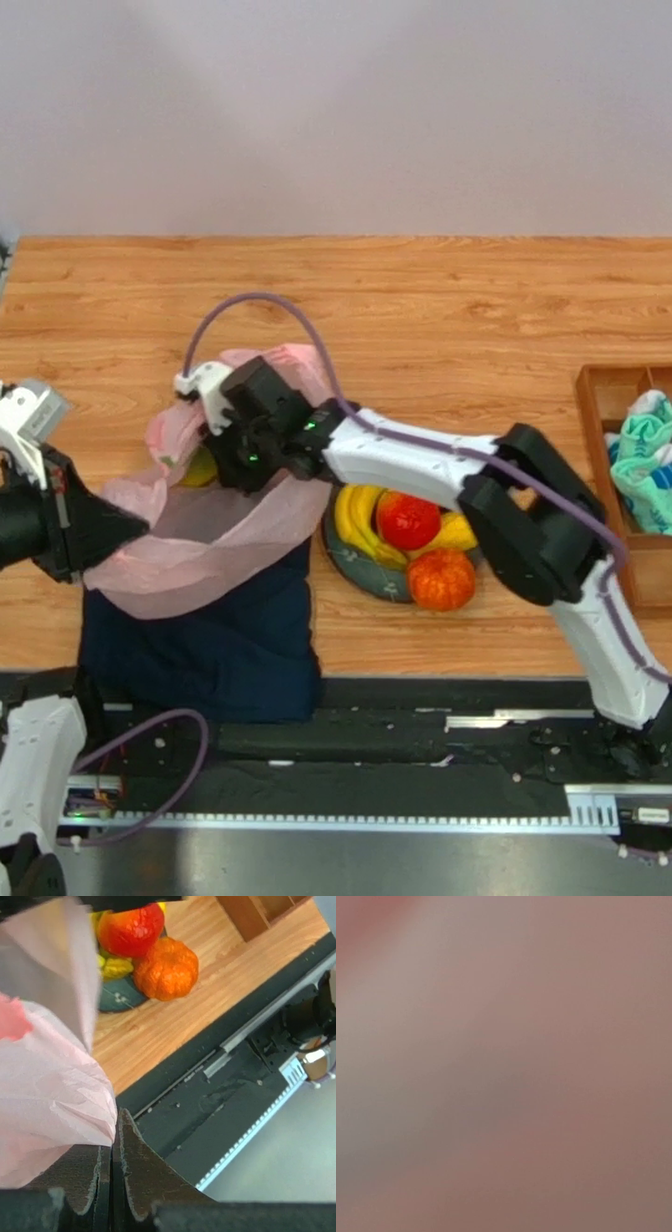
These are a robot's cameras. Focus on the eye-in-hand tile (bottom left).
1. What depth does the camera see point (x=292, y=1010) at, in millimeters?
Approximately 657 mm
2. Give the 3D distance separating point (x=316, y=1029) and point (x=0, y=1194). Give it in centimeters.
Approximately 64 cm
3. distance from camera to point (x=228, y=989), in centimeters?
Approximately 64 cm
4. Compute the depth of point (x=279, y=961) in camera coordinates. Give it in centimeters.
Approximately 71 cm
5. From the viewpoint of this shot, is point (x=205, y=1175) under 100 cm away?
Yep
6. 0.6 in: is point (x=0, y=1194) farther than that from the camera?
Yep
